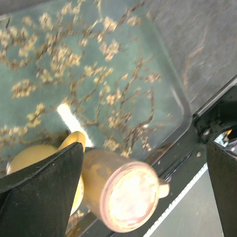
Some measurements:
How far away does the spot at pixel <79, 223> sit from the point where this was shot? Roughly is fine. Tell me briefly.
Roughly 34 centimetres.

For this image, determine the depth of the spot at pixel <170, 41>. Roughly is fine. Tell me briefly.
Looks like 44 centimetres.

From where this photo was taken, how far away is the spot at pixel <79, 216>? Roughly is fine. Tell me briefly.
That's 34 centimetres.

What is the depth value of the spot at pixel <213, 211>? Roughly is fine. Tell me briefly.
49 centimetres from the camera.

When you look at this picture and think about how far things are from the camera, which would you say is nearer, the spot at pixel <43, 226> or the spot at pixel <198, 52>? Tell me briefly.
It looks like the spot at pixel <43, 226> is nearer.

